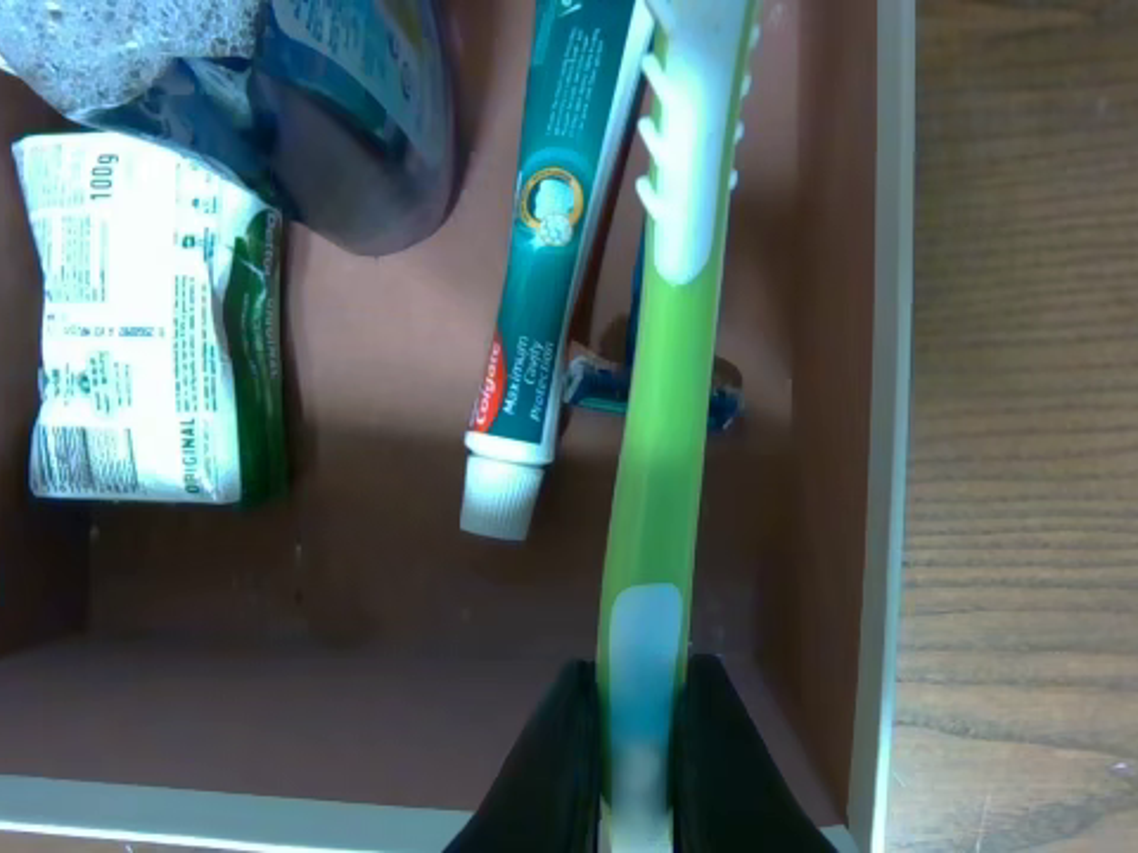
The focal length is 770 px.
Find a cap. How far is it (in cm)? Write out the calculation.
Position in the image: (503, 484)
Endpoints: (464, 493), (532, 505)
Size in the image = √((532 - 464)² + (505 - 493)²) = 69 px
Actual size ≈ 1.6 cm
Distance = focal length · actual size / size in the image = 770 · 1.6 / 69 = 17.9 cm
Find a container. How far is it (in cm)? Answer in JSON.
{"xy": [193, 676], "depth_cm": 17.5}
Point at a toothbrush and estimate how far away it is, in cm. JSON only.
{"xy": [688, 36], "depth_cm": 8.4}
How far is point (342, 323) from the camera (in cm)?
19.8
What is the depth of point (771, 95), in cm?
18.6
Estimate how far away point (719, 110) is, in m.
0.085
